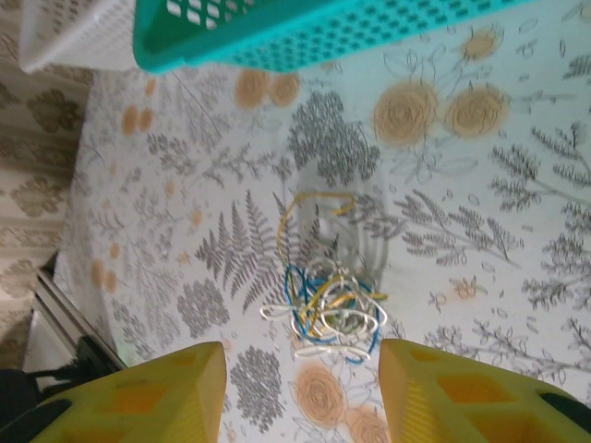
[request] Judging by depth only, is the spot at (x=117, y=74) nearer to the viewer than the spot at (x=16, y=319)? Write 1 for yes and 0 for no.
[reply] 1
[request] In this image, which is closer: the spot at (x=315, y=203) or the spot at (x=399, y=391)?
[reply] spot at (x=399, y=391)
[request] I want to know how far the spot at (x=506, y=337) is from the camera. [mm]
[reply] 180
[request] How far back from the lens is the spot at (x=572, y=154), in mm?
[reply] 169
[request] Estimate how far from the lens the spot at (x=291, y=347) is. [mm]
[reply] 264
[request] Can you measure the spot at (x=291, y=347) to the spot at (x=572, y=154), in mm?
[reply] 206
